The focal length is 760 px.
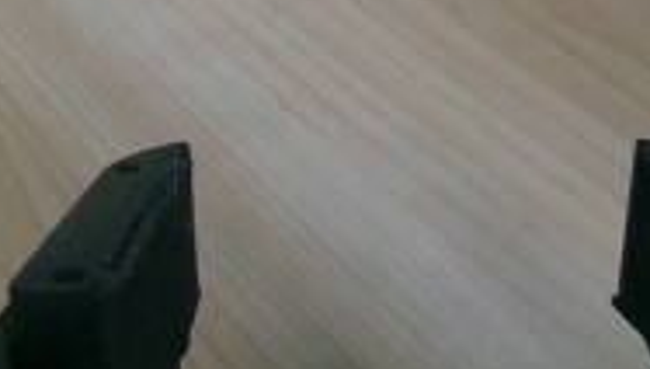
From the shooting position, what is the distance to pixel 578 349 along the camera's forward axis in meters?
0.152

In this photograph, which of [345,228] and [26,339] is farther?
[345,228]

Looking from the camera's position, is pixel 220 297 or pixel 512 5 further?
pixel 512 5

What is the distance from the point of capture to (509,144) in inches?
6.50

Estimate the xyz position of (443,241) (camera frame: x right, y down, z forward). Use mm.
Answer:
(24, 11, 154)

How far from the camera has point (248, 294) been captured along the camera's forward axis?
142 mm

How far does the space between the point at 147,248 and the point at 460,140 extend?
99 millimetres

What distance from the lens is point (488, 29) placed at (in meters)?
0.176

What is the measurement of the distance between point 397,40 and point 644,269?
3.62 inches

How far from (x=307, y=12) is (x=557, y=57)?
61 mm

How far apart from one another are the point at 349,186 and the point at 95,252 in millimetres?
86

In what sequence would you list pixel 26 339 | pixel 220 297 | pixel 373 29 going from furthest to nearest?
pixel 373 29 > pixel 220 297 > pixel 26 339

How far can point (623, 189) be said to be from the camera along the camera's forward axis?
16.8 cm

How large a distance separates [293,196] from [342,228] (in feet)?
0.037

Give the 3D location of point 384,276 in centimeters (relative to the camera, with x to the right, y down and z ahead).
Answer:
(1.2, 1.8, 14.8)

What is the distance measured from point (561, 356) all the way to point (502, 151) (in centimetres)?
4.4

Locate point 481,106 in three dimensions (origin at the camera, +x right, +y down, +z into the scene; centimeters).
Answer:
(3.5, -1.8, 16.7)

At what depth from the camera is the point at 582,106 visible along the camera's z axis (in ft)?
0.569

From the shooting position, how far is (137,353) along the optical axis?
75 millimetres

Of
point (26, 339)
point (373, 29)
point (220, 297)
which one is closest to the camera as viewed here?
point (26, 339)

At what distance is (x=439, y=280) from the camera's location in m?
0.150

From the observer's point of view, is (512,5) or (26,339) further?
(512,5)

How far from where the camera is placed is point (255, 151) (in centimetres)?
15.2
